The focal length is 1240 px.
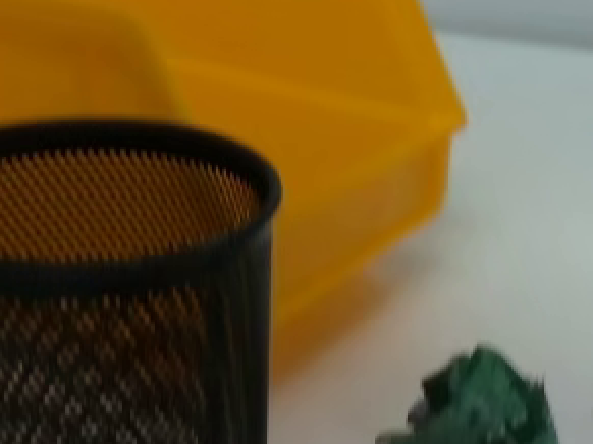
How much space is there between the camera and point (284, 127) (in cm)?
47.4

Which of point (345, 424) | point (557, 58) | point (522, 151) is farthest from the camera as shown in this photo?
point (557, 58)

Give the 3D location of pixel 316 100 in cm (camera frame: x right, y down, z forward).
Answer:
(0.8, -4.6, 46.3)

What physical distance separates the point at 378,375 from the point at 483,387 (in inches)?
2.69

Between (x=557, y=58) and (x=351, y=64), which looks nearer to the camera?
(x=351, y=64)

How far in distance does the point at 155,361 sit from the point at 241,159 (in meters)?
0.061

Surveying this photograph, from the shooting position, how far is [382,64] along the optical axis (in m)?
0.446

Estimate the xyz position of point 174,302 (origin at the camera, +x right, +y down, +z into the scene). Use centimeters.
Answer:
(-2.3, 1.5, 23.9)

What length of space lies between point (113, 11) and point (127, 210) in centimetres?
6.5

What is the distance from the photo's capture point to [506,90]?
683mm

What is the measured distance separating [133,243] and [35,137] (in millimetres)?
36

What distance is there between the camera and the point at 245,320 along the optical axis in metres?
0.258

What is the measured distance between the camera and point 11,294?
231mm

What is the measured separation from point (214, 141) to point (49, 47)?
0.088m

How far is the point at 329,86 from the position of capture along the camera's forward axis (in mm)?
461

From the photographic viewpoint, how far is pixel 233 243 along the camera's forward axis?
0.243 metres

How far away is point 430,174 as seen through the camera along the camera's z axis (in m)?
0.434

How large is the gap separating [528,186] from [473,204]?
0.036 meters

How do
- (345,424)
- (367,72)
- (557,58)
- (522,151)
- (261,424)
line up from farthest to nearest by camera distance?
(557,58) > (522,151) > (367,72) > (345,424) > (261,424)

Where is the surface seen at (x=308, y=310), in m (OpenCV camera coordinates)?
(0.004, 0.031, 0.435)

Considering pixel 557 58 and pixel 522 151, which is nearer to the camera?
pixel 522 151

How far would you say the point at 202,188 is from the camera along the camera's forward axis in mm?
298

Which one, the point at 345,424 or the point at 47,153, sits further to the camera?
the point at 345,424
